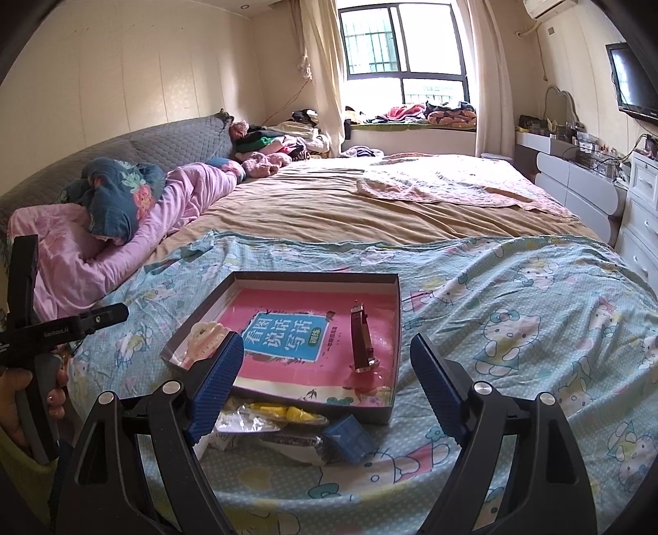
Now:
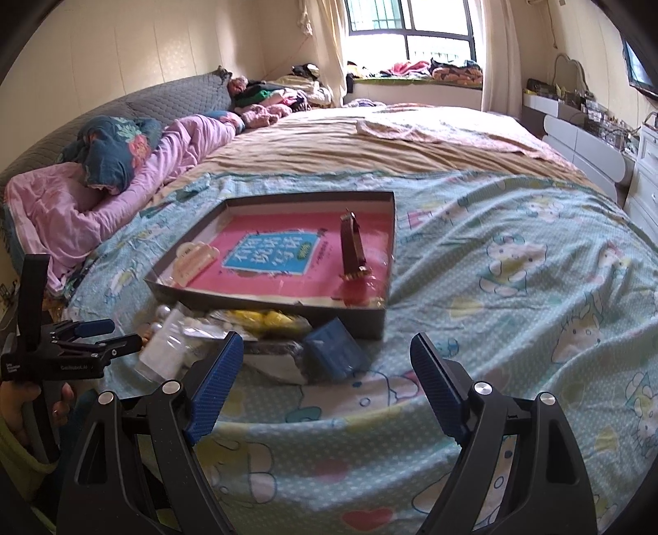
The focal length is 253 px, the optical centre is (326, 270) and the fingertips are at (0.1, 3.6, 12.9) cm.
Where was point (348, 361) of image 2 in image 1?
[362, 449]
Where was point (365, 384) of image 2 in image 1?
[375, 464]
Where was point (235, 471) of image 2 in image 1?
[266, 533]
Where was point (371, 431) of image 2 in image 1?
[381, 502]
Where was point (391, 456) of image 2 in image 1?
[397, 518]
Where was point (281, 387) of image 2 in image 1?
[304, 468]
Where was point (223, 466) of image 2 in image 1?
[254, 530]
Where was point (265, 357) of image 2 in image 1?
[289, 446]
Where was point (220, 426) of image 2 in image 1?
[253, 500]
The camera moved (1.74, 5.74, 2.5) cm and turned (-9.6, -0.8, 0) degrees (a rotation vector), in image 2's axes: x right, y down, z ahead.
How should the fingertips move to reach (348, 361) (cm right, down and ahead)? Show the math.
Same point in image 1: (362, 449)
Lens distortion: too large to triangulate
Depth by eye ≈ 18.0 cm
Right of the camera ≈ 1.7 cm
Down from the camera ≈ 6.8 cm
From the fingertips = (right, down, depth) - fingertips = (1.7, 6.8, 18.0) - (0.1, 3.6, 12.9) = (1.6, 3.2, 5.1) cm
Between the fingers? no
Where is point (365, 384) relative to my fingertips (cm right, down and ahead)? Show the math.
Same point in image 1: (375, 464)
Lens distortion: too large to triangulate
Depth by eye ≈ 17.9 cm
Right of the camera ≈ 3.0 cm
Down from the camera ≈ 8.7 cm
From the fingertips = (right, down, depth) - fingertips = (3.0, 8.7, 17.9) - (0.1, 3.6, 12.9) = (2.9, 5.1, 5.0) cm
Between the fingers? no
